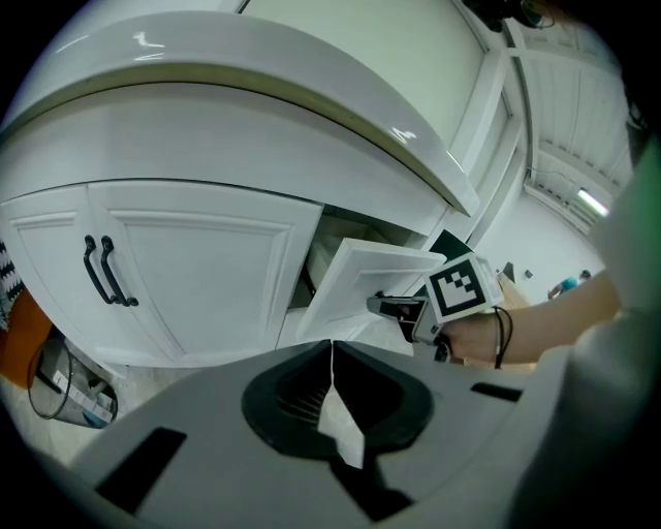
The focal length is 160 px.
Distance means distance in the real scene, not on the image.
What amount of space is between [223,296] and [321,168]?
0.784 ft

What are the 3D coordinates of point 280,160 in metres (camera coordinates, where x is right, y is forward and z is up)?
(-0.052, 0.141, 0.109)

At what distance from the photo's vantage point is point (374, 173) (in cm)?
19.1

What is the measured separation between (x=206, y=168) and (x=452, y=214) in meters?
0.481

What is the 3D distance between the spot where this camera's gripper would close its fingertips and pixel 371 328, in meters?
0.927

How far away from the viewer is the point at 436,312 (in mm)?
156

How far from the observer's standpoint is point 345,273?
19.2 centimetres

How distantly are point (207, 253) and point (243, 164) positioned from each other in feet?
0.392

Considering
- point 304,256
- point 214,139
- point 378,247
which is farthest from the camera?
point 304,256

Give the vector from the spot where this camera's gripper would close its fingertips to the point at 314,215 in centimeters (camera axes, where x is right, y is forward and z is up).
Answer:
(-2.9, 9.1, 11.9)

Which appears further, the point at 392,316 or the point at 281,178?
the point at 392,316

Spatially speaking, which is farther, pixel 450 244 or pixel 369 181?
pixel 450 244

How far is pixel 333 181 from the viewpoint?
0.180 m

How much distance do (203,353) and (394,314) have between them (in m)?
0.455

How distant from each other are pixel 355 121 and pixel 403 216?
0.192m

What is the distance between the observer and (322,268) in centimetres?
24.7

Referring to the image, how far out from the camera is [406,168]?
202mm

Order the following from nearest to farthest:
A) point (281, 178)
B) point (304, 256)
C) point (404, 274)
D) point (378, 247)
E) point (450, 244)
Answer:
point (281, 178)
point (378, 247)
point (304, 256)
point (404, 274)
point (450, 244)

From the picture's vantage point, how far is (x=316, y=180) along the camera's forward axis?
171 mm

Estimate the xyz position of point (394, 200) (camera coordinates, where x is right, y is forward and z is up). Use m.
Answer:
(0.104, 0.236, 0.106)

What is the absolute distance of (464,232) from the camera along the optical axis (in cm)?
162.3

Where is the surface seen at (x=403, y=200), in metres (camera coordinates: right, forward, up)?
(0.125, 0.244, 0.111)

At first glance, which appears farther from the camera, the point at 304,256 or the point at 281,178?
the point at 304,256

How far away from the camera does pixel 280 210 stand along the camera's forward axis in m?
0.178

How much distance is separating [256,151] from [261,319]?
296mm

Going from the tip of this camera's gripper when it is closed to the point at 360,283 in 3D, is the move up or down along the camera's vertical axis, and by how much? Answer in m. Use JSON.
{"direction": "up", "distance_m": 0.026}

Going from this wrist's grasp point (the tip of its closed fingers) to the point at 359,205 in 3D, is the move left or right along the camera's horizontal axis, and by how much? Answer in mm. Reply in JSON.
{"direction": "right", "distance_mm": 35}
